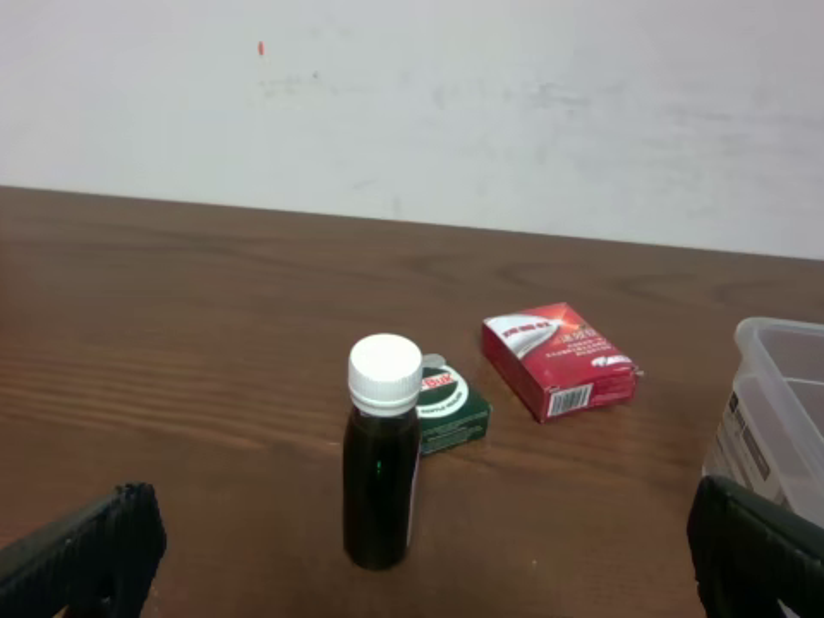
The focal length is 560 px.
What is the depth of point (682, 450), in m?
0.343
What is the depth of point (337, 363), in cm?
39.7
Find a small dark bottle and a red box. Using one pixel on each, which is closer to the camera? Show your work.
Small dark bottle: at (383, 363), depth ≈ 21.5 cm
Red box: at (567, 369), depth ≈ 35.1 cm
Compare the depths: 21.5 < 35.1
Closer to the camera: small dark bottle
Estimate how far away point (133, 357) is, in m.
0.386
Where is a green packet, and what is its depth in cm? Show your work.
Location: (452, 405)
Opposite edges: (450, 367), (457, 444)
Size in the image = √((457 - 450)² + (444 - 367)²) = 77 px
Physical size ≈ 4.6 cm
Distance from the camera = focal length · physical size / size in the image = 560 · 4.6 / 77 = 33.5 cm
